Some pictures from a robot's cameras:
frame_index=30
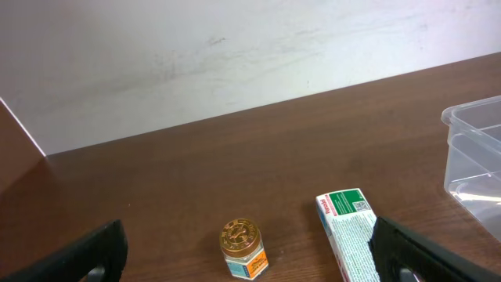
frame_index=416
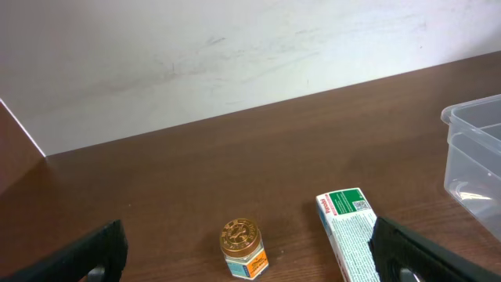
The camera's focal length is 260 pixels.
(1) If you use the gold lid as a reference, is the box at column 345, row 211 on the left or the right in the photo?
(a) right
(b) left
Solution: a
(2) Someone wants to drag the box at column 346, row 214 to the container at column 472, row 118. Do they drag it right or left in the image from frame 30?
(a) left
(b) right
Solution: b
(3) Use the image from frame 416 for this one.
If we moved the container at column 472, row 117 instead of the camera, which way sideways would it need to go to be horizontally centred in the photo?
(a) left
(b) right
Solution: a
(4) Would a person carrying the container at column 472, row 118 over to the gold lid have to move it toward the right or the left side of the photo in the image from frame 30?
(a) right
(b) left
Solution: b
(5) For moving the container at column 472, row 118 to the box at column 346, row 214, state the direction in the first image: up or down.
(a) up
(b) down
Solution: b
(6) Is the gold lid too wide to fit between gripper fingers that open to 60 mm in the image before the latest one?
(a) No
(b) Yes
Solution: a
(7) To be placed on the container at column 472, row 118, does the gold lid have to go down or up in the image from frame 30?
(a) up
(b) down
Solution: a
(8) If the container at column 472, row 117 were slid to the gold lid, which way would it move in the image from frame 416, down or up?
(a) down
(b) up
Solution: a
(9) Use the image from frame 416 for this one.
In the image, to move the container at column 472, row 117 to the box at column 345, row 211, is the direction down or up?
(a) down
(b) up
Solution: a
